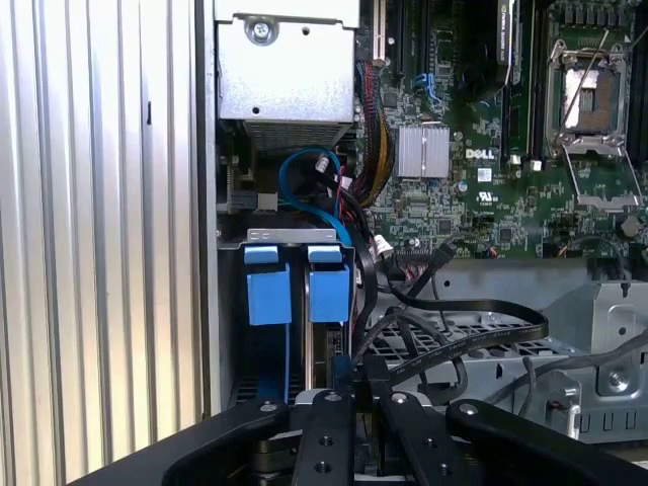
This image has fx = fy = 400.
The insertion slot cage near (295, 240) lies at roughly 7.8 inches from the camera.
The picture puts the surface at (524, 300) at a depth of 15.0 inches.
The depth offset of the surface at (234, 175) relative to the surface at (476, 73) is -3.1 inches.
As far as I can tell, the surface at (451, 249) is 12.8 inches from the camera.
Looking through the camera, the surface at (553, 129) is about 13.9 inches away.
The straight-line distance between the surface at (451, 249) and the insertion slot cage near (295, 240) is 6.8 inches.
